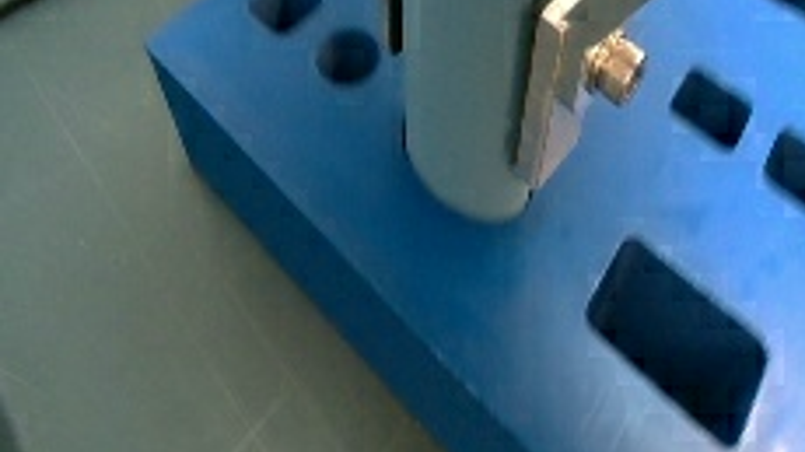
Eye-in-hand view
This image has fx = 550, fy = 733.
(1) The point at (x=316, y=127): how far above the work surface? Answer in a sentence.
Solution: The point at (x=316, y=127) is 48 mm above the work surface.
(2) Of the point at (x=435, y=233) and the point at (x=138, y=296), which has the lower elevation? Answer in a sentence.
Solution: The one that's lower is the point at (x=138, y=296).
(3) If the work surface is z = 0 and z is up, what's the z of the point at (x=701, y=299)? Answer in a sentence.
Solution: The point at (x=701, y=299) is 44 mm above the work surface.
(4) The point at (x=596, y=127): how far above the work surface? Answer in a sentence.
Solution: Measured up from the work surface, the point at (x=596, y=127) is at 48 mm.
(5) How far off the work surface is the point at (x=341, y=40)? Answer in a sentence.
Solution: Relative to the work surface, the height of the point at (x=341, y=40) is 46 mm.
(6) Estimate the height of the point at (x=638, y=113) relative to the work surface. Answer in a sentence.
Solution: Measured up from the work surface, the point at (x=638, y=113) is at 47 mm.
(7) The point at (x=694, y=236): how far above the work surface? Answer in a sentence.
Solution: Measured up from the work surface, the point at (x=694, y=236) is at 47 mm.
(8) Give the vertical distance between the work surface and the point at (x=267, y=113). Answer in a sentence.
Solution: Measured up from the work surface, the point at (x=267, y=113) is at 48 mm.
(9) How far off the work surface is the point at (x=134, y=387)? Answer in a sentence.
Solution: Relative to the work surface, the height of the point at (x=134, y=387) is 0 mm.
